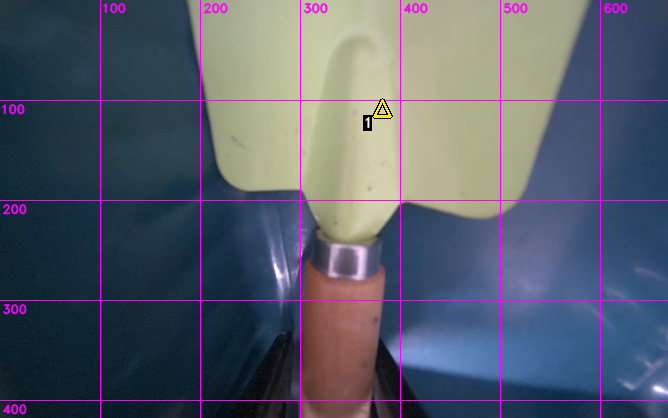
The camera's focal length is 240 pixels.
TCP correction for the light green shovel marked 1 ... 0.4 in right, 3.3 in up
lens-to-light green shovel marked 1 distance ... 1.9 in
